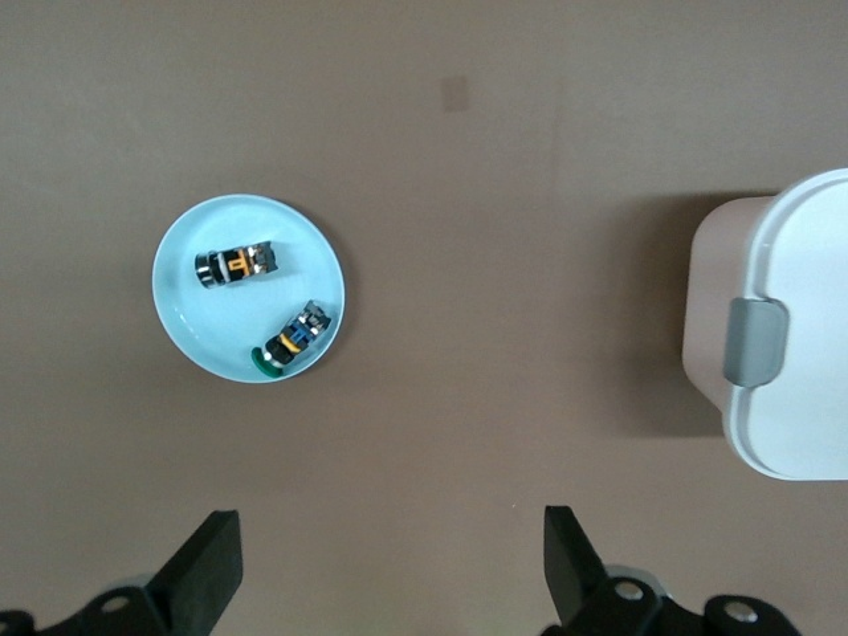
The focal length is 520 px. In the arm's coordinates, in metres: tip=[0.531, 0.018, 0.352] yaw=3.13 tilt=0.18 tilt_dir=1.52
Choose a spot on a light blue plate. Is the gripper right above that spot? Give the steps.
Light blue plate: pixel (216, 323)
Going straight down, the gripper lands at: (419, 289)
Gap right in the picture ≈ -0.205 m
Gap up in the picture ≈ -0.029 m
Picture right, in the arm's axes = (cos(yaw), sin(yaw)) = (cos(3.13), sin(3.13)) = (-1.000, 0.012)
Picture up, in the arm's axes = (-sin(yaw), cos(yaw)) = (-0.012, -1.000)
Move = gap right * picture right + gap up * picture up = -0.205 * (-1.000, 0.012) + (-0.029) * (-0.012, -1.000) = (0.205, 0.027) m
Goal = tip + move = (0.531, 0.018) + (0.205, 0.027) = (0.736, 0.045) m
Length of the move = sqrt(0.205^2 + 0.027^2) = 0.207 m
Lined up (within 0.02 m)? 0.207 >= 0.02, so no
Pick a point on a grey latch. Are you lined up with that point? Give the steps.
Grey latch: pixel (758, 325)
Going straight down, the gripper lands at: (419, 289)
Gap right in the picture ≈ 0.245 m
Gap up in the picture ≈ 0.000 m
Picture right, in the arm's axes = (cos(yaw), sin(yaw)) = (cos(3.13), sin(3.13)) = (-1.000, 0.012)
Picture up, in the arm's axes = (-sin(yaw), cos(yaw)) = (-0.012, -1.000)
Move = gap right * picture right + gap up * picture up = 0.245 * (-1.000, 0.012) + 0.000 * (-0.012, -1.000) = (-0.245, 0.003) m
Goal = tip + move = (0.531, 0.018) + (-0.245, 0.003) = (0.286, 0.021) m
Length of the move = sqrt((-0.245)^2 + 0.003^2) = 0.245 m
Lined up (within 0.02 m)? 0.245 >= 0.02, so no
